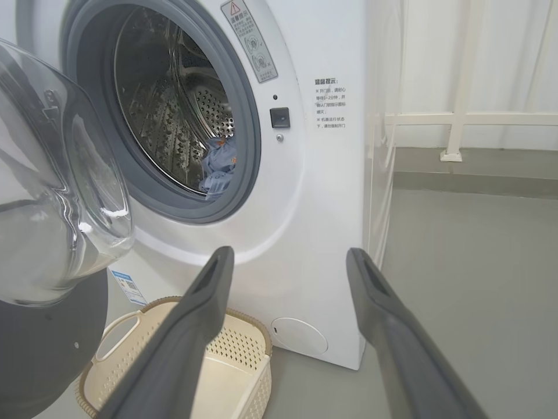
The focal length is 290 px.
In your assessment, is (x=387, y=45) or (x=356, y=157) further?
(x=387, y=45)

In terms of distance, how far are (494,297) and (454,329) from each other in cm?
13.0

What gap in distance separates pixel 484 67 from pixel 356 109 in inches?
33.75

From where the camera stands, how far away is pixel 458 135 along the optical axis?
903mm

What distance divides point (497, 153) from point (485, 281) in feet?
1.922

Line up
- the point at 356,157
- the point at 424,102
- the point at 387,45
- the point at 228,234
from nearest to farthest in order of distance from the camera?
1. the point at 356,157
2. the point at 387,45
3. the point at 228,234
4. the point at 424,102

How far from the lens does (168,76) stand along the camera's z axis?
62.3 cm

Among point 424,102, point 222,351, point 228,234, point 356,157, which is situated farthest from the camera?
point 424,102

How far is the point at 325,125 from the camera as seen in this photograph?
278mm

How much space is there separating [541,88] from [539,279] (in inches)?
23.26

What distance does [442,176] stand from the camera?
0.906 m

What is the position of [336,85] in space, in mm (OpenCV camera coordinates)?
(51, -111, 255)

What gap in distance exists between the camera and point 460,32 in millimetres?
800

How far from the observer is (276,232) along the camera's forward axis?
38.8 cm

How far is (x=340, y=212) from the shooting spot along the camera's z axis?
323 millimetres

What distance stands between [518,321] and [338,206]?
0.486 metres

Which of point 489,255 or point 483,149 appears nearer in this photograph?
point 489,255

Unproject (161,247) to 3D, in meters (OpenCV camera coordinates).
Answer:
(-0.219, 0.070, 0.520)

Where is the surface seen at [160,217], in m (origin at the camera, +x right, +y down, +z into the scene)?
(-0.211, 0.014, 0.497)

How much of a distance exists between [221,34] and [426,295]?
61.2 centimetres

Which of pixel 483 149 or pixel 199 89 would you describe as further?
pixel 483 149

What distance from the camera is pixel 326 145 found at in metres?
0.288

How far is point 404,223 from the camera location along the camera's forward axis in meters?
0.829
